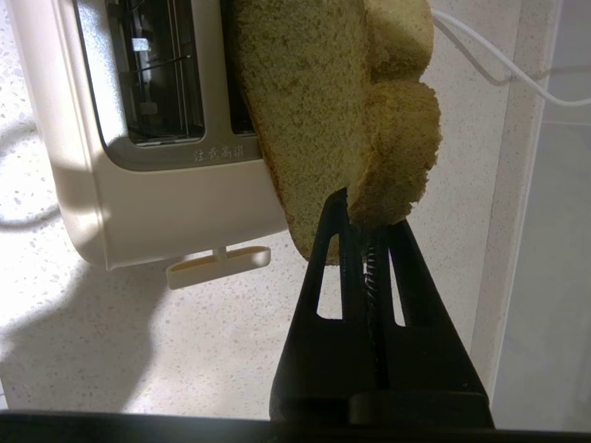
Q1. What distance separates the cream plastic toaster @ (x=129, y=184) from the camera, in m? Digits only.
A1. 0.157

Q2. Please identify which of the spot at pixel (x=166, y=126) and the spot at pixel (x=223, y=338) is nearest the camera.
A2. spot at pixel (x=166, y=126)

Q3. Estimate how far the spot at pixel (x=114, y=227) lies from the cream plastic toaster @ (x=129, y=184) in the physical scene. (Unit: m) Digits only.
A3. 0.019

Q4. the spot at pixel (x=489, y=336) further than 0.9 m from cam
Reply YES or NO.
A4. NO

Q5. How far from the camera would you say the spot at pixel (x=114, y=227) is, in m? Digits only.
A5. 0.161

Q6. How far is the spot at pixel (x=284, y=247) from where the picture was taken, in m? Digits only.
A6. 0.397

